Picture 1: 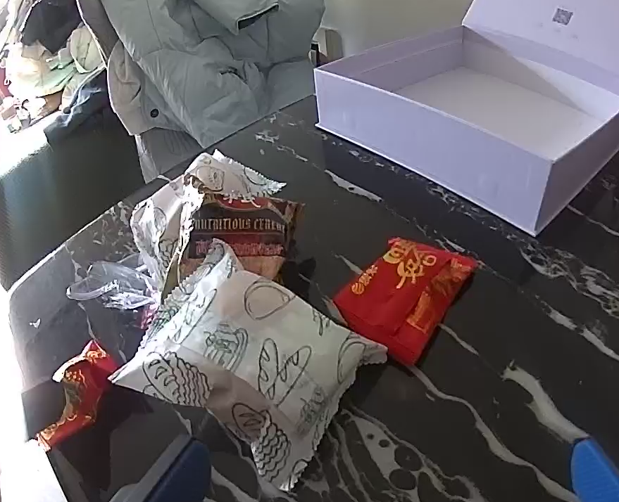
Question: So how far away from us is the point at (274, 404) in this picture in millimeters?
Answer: 161 mm

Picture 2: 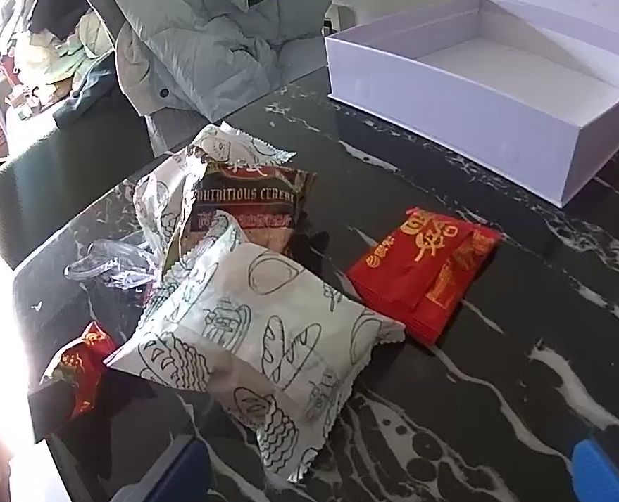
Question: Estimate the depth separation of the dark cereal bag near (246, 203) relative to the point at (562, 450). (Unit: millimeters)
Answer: 70 mm

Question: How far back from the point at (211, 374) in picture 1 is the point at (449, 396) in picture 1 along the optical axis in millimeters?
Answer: 27 mm

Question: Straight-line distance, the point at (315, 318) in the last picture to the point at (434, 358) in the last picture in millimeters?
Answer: 62 mm

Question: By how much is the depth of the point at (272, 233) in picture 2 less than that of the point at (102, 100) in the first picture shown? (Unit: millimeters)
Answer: 688 mm

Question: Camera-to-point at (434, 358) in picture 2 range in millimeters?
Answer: 186 mm

